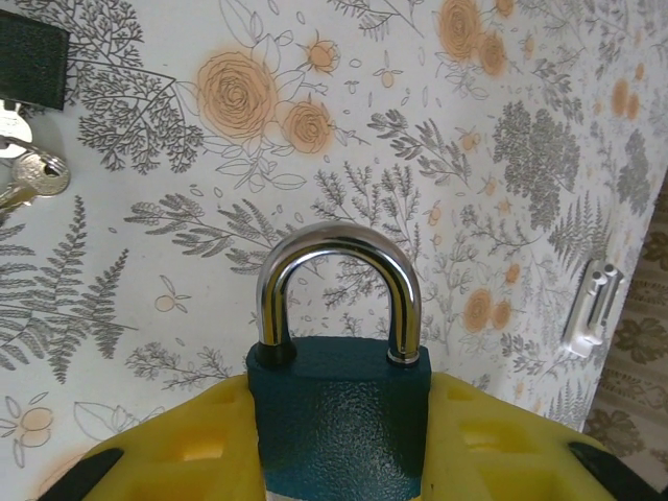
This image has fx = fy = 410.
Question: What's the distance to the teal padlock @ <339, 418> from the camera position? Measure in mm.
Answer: Approximately 77 millimetres.

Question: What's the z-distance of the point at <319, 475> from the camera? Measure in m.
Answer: The camera is 0.079 metres from the point at <319, 475>.

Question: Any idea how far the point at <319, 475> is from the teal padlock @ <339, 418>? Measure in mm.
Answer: Just about 13 millimetres.

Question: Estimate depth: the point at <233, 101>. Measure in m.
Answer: About 0.193 metres from the camera.

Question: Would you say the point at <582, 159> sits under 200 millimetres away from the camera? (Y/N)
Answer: N.

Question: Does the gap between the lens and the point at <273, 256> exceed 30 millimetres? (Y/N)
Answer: Y.

